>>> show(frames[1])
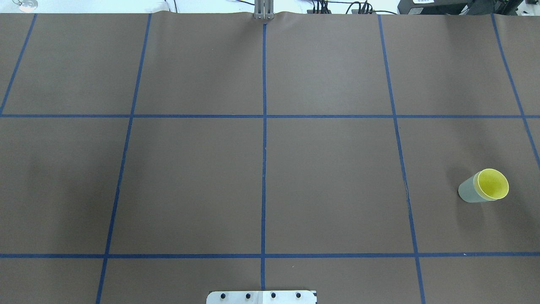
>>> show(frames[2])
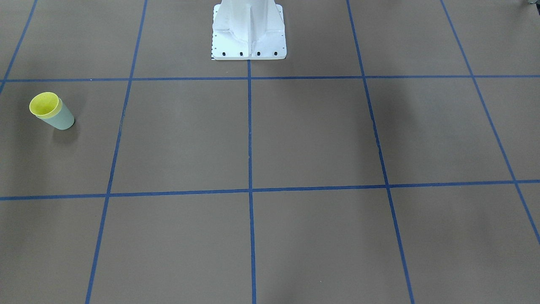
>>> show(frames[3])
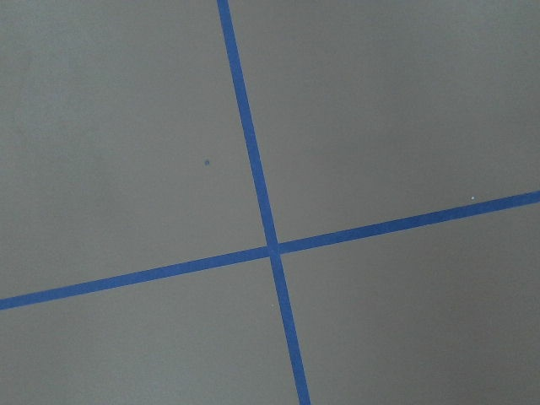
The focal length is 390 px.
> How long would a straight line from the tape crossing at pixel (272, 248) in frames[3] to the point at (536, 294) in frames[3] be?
9.4 inches
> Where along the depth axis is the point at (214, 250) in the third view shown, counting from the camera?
14.4 inches
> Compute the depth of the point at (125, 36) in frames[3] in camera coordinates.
14.6 inches
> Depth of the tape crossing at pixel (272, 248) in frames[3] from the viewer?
14.3 inches
